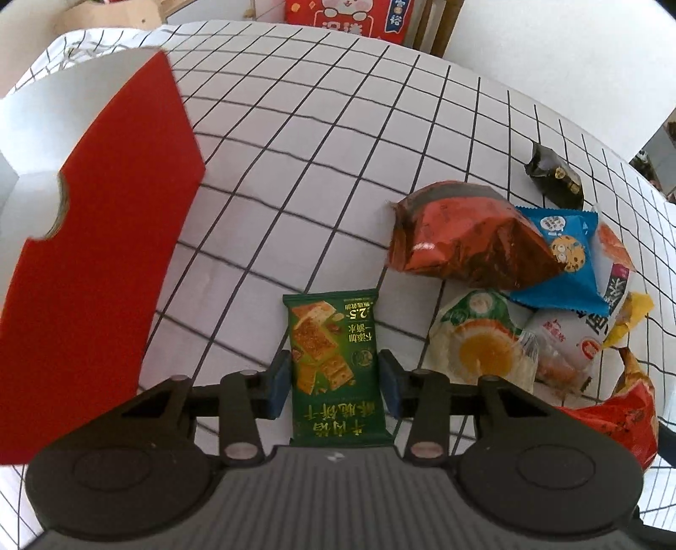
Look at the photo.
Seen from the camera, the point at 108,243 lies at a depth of 12 cm.
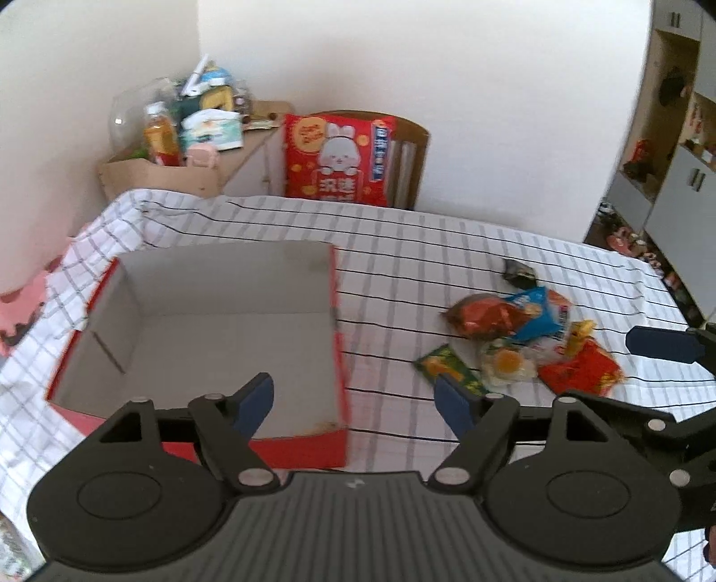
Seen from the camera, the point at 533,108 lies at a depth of 90 cm.
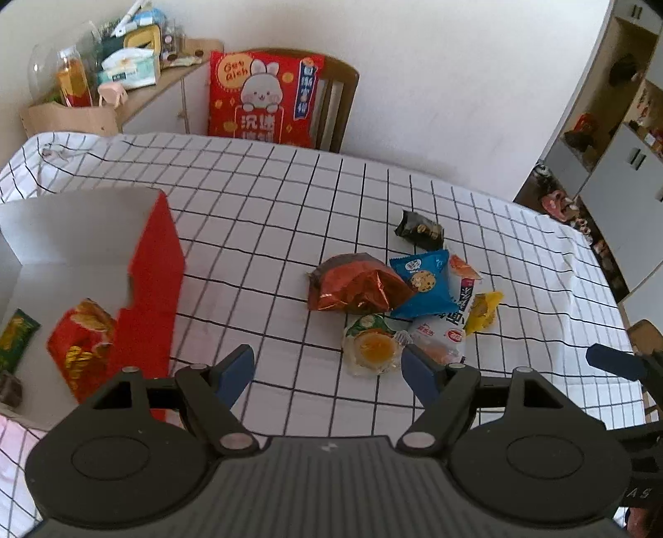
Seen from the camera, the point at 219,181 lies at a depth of 41 cm.
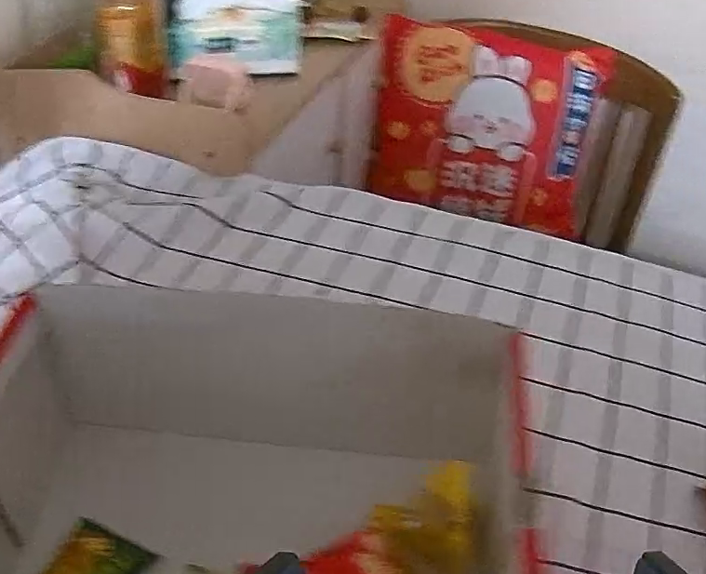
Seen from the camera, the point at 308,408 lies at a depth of 40 cm.
